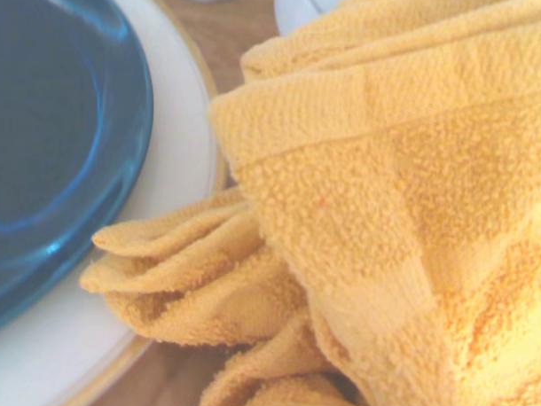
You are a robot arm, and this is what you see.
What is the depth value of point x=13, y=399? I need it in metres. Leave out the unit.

0.156

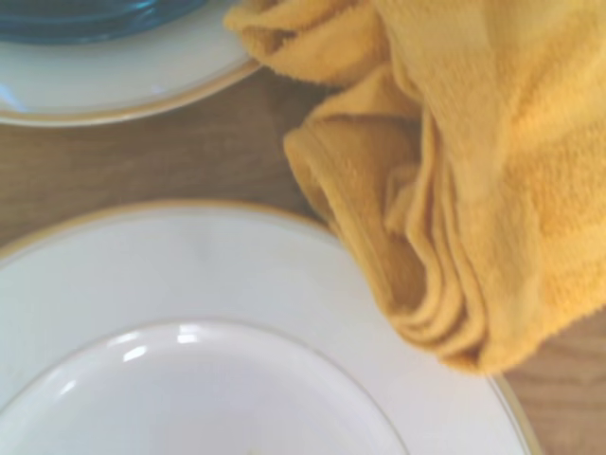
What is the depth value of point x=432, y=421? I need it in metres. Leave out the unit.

0.217

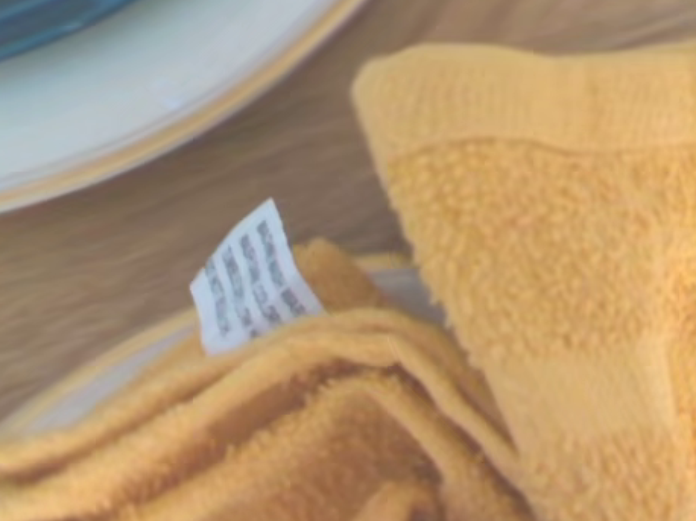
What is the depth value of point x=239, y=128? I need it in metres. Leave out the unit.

0.223

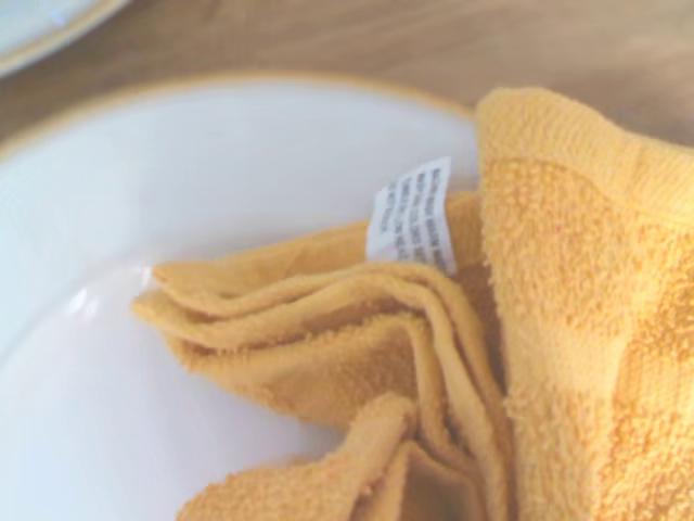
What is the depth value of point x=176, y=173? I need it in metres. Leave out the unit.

0.187

